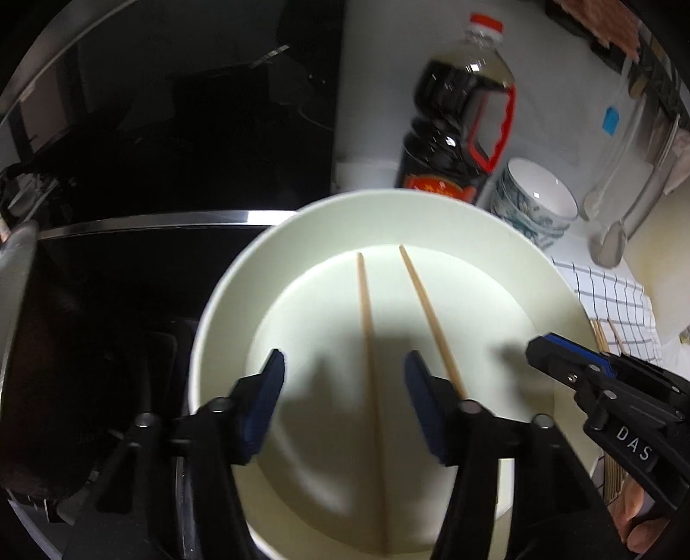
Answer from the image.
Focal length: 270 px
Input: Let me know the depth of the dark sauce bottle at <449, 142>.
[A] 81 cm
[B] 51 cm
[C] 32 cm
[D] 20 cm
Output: [D]
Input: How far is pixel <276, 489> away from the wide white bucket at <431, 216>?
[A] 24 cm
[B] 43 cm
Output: [A]
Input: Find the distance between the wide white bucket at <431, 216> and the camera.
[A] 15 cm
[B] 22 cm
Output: [B]
